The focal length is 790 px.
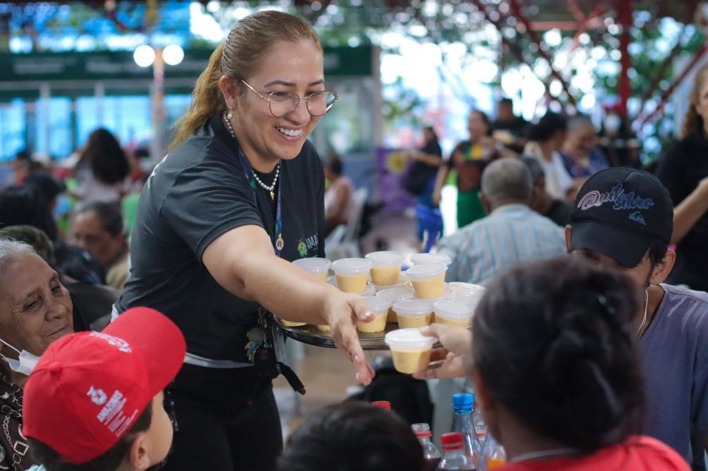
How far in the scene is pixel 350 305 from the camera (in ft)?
5.50

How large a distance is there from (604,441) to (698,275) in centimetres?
260

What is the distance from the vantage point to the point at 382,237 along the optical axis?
1308 centimetres

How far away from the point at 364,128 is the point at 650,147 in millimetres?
5636

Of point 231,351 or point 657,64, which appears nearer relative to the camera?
point 231,351

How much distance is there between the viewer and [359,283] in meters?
2.19

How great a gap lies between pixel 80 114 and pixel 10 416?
46.4 ft

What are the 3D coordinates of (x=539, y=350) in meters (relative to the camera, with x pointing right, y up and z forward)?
(0.28, -0.18, 1.21)

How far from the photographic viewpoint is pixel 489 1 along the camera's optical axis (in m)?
13.5

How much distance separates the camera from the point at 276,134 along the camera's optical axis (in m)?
2.11

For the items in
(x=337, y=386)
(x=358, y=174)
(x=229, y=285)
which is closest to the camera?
(x=229, y=285)

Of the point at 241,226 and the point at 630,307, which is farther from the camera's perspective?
the point at 241,226

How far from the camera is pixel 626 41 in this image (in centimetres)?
1148

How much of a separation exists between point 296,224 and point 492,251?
6.47ft

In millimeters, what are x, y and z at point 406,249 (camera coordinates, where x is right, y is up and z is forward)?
(788, -214, 11969)

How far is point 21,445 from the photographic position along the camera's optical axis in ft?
7.41

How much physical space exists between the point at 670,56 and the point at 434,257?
428 inches

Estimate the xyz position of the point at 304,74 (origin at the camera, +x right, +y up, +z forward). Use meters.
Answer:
(-0.13, 0.42, 2.08)

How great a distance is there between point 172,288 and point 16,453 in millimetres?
676

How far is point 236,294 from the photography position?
1876 millimetres

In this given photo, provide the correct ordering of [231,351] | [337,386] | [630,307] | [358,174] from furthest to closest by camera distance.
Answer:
1. [358,174]
2. [337,386]
3. [231,351]
4. [630,307]

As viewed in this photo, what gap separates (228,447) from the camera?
7.38 feet
